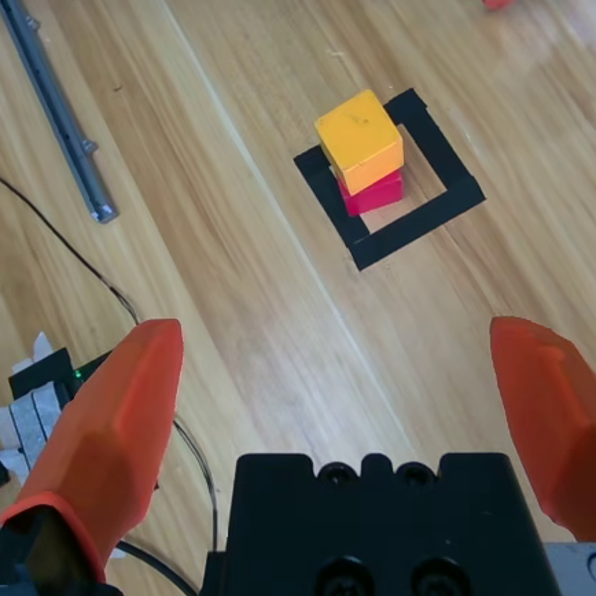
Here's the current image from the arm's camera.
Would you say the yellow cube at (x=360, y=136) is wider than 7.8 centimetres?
no
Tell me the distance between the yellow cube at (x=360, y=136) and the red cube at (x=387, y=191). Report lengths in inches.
~2.3 inches
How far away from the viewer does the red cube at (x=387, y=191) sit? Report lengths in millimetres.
~365 millimetres
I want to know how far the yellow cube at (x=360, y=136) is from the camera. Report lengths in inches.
~12.5 inches
